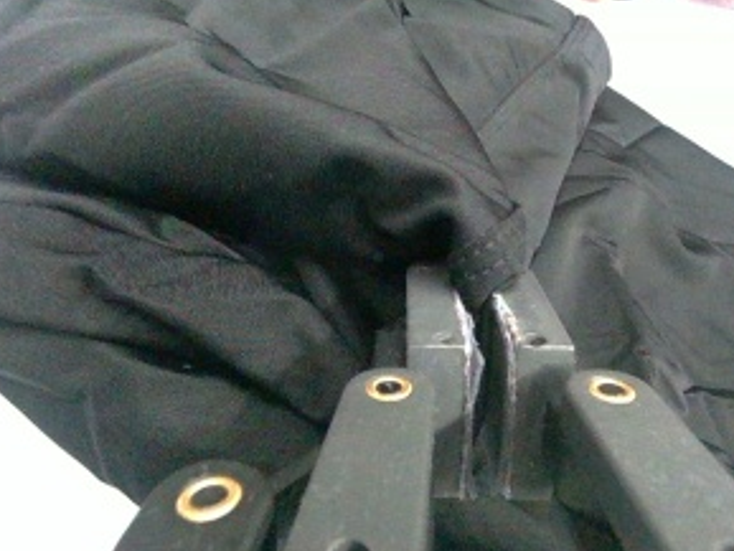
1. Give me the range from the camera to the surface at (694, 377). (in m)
0.155 m
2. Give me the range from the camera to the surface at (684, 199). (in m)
0.196 m
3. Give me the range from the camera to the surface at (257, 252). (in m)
0.103 m
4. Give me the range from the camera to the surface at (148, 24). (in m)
0.131 m
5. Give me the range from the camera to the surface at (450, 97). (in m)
0.166 m
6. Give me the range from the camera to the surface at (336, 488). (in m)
0.056 m
